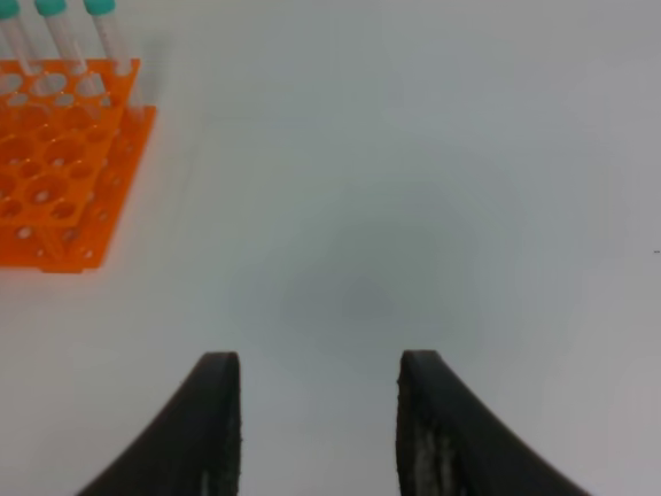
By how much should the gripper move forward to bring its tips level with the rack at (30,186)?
The rack at (30,186): 12.7 inches.
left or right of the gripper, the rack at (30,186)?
Pretty sure it's left.
